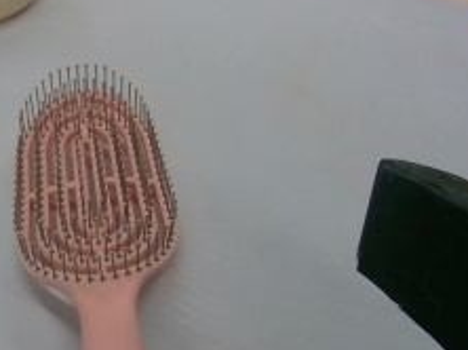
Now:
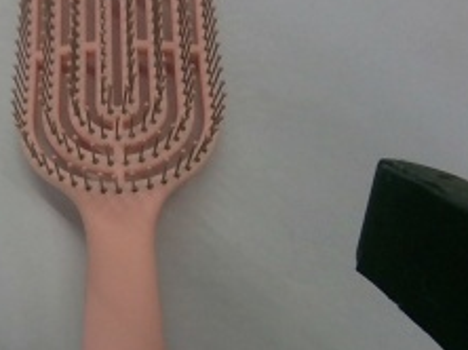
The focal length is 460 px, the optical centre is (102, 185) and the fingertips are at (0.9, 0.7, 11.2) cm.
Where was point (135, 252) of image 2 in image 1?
[121, 324]
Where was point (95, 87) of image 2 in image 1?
[78, 211]
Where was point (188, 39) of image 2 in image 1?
[145, 174]
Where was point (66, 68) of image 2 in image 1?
[53, 202]
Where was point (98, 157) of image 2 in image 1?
[83, 258]
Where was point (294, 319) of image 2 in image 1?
out of view
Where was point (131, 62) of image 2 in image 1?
[104, 192]
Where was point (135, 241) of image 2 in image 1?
[121, 314]
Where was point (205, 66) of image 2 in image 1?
[160, 191]
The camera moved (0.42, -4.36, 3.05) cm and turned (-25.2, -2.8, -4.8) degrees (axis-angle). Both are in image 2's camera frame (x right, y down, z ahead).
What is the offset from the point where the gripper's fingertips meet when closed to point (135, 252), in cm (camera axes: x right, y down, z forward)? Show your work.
Same point in image 1: (121, 324)
Lens distortion: small
Without the rotation = (121, 324) rotated by (25.2, 2.8, 4.8) degrees = (140, 119)
Disparity in y = 119 - 252 = -133 px
Pixels from centre = 119 - 185 = -66 px
Depth = (focal length * move down - pixels from centre * move ahead) / disparity = (460 * (-4.36) - (-66) * 3.05) / (-133) = (-2005.6 - (-201.3)) / (-133) = -1804.3 / (-133) = 13.6 cm
Right of the camera = (x - centre x) * depth / focal length = (135 - 102) * 13.6 / 460 = 1.0 cm
Down from the camera = (y - centre y) * depth / focal length = (252 - 185) * 13.6 / 460 = 2.0 cm
From the fingertips = (right, down, depth) - fingertips = (1.0, 2.0, 13.6) - (0.9, 0.7, 11.2) = (0.1, 1.3, 2.4) cm
Between the fingers? no
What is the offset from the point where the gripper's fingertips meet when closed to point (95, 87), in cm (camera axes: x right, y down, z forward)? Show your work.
Same point in image 1: (78, 211)
Lens distortion: small
Without the rotation = (78, 211) rotated by (25.2, 2.8, 4.8) degrees = (107, -2)
Disparity in y = -2 - 87 = -89 px
Pixels from centre = -2 - 185 = -187 px
Depth = (focal length * move down - pixels from centre * move ahead) / disparity = (460 * (-4.36) - (-187) * 3.05) / (-89) = (-2005.6 - (-570.35)) / (-89) = -1435.25 / (-89) = 16.1 cm
Right of the camera = (x - centre x) * depth / focal length = (95 - 102) * 16.1 / 460 = -0.2 cm
Down from the camera = (y - centre y) * depth / focal length = (87 - 185) * 16.1 / 460 = -3.4 cm
From the fingertips = (right, down, depth) - fingertips = (-0.2, -3.4, 16.1) - (0.9, 0.7, 11.2) = (-1.1, -4.1, 4.9) cm
Between the fingers? no
